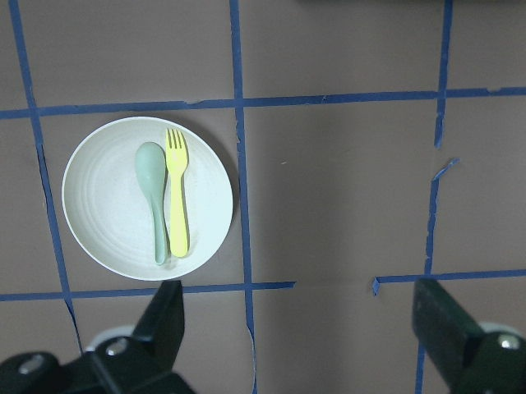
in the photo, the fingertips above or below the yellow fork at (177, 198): Below.
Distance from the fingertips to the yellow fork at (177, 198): 32.8cm.
